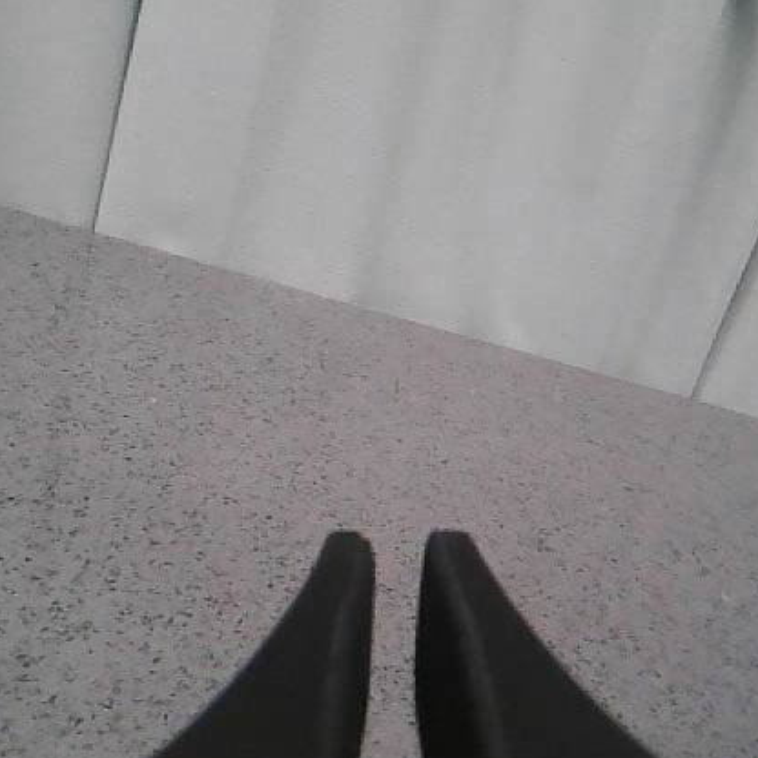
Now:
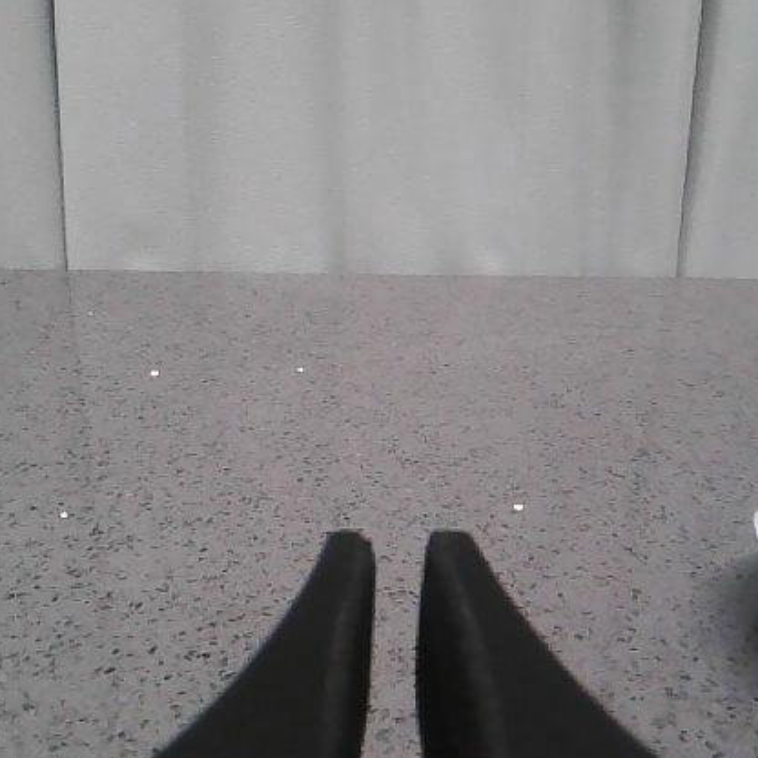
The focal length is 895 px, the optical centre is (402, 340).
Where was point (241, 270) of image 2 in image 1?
[265, 278]
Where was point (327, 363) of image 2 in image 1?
[325, 430]
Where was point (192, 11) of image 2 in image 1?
[286, 16]
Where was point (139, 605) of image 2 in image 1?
[74, 722]
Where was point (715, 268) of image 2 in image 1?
[730, 399]
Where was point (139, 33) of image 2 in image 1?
[226, 24]
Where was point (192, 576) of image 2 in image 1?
[135, 694]
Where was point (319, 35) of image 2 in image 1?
[407, 71]
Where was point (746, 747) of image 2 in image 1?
out of view
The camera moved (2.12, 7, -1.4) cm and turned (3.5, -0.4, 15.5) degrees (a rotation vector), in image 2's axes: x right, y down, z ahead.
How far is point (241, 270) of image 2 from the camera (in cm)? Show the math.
Match in image 1: (265, 278)
Lens distortion: small
Without the rotation = (265, 278) rotated by (-3.5, 0.4, -15.5) degrees = (267, 370)
Shift in y = 370 − 270 = 100 px
Pixels from centre = 370 − 340 = 30 px
Depth = (focal length × move down − pixels from centre × move ahead) / shift = (895 × 7 − 30 × (-1.4)) / 100 = (6265 − (-42)) / 100 = 6307 / 100 = 63.1 cm
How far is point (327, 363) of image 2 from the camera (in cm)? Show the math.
Match in image 1: (325, 430)
Lens distortion: small
Without the rotation = (325, 430) rotated by (-3.5, 0.4, -15.5) degrees = (365, 502)
Shift in y = 502 − 363 = 139 px
Pixels from centre = 502 − 340 = 162 px
Depth = (focal length × move down − pixels from centre × move ahead) / shift = (895 × 7 − 162 × (-1.4)) / 139 = (6265 − (-226.8)) / 139 = 6491.8 / 139 = 46.7 cm
